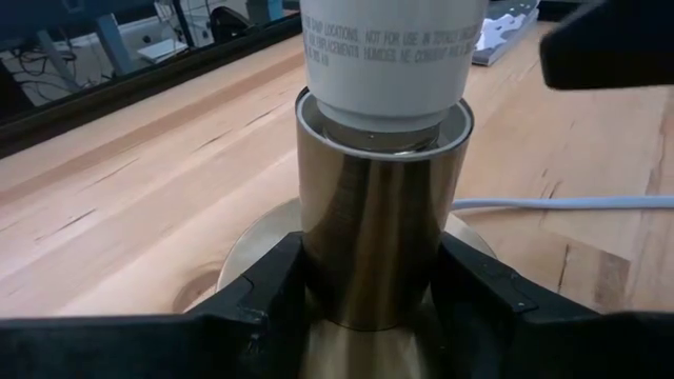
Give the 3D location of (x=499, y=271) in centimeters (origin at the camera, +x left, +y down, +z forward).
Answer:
(-3.7, 1.8, 7.8)

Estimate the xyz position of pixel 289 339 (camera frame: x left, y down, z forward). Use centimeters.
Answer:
(1.2, 3.5, 8.2)

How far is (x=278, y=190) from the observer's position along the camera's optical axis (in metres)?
0.188

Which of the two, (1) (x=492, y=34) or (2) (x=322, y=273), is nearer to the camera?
(2) (x=322, y=273)

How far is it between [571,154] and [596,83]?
140 millimetres

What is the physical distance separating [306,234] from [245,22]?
372mm

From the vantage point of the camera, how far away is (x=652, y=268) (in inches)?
5.07

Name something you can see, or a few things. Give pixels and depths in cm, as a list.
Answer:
- brass socket [375,232]: 7.2 cm

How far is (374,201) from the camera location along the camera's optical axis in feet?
0.218

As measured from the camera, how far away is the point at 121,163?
225 millimetres

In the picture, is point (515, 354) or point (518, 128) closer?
point (515, 354)

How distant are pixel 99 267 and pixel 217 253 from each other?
0.055 m

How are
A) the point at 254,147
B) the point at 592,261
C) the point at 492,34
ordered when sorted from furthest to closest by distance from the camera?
1. the point at 492,34
2. the point at 254,147
3. the point at 592,261

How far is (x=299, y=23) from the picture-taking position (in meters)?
0.421

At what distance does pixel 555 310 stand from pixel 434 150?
3.6 centimetres

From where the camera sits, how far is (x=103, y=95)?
11.53 inches

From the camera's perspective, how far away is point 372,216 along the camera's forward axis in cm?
6.9

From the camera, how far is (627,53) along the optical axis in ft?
0.220
